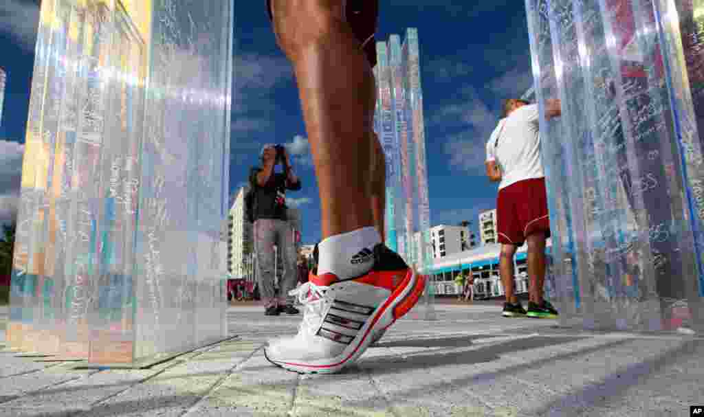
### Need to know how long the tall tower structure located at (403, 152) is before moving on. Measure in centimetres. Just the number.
272

